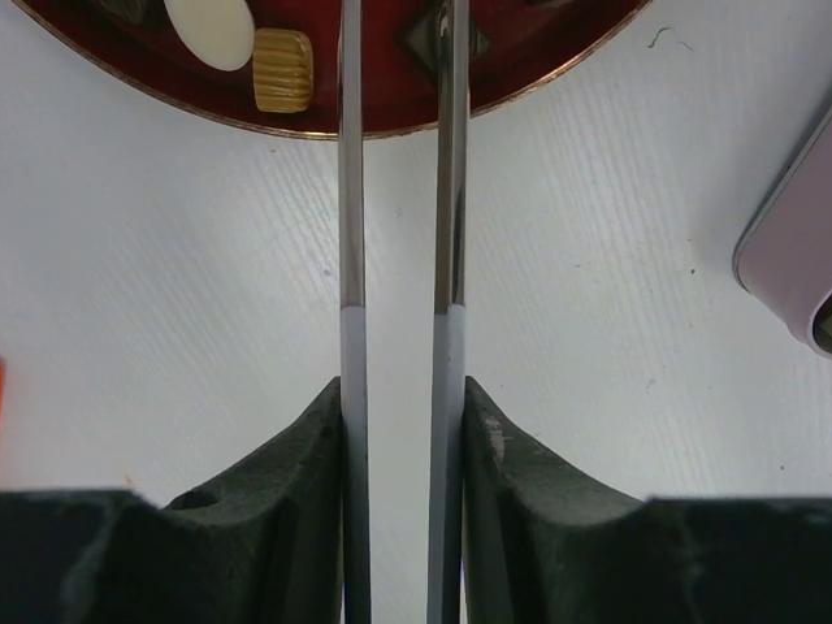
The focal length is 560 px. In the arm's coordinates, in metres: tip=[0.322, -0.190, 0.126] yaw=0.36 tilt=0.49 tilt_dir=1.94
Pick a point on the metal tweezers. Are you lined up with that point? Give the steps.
Metal tweezers: pixel (442, 566)
Where the gripper would land: (408, 259)
Gap right in the picture ≈ 0.007 m
Gap up in the picture ≈ -0.015 m
Picture right, in the arm's axes = (cos(yaw), sin(yaw)) = (cos(0.36), sin(0.36)) = (0.936, 0.352)
Picture up, in the arm's axes = (-sin(yaw), cos(yaw)) = (-0.352, 0.936)
Move = gap right × picture right + gap up × picture up = 0.007 × (0.936, 0.352) + (-0.015) × (-0.352, 0.936) = (0.012, -0.012) m
Target = tip + move = (0.322, -0.190) + (0.012, -0.012) = (0.334, -0.202) m
Distance to move = √(0.012² + (-0.012)²) = 0.017 m
Lined up (within 0.02 m)? 0.017 < 0.02, so yes
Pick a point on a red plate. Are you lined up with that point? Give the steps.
Red plate: pixel (542, 38)
Where the gripper would land: (408, 259)
Gap right in the picture ≈ 0.051 m
Gap up in the picture ≈ 0.090 m
Picture right, in the arm's axes = (cos(yaw), sin(yaw)) = (cos(0.36), sin(0.36)) = (0.936, 0.352)
Picture up, in the arm's axes = (-sin(yaw), cos(yaw)) = (-0.352, 0.936)
Move = gap right × picture right + gap up × picture up = 0.051 × (0.936, 0.352) + 0.090 × (-0.352, 0.936) = (0.016, 0.102) m
Target = tip + move = (0.322, -0.190) + (0.016, 0.102) = (0.338, -0.088) m
Distance to move = √(0.016² + 0.102²) = 0.103 m
Lined up (within 0.02 m)? 0.103 ≥ 0.02, so no
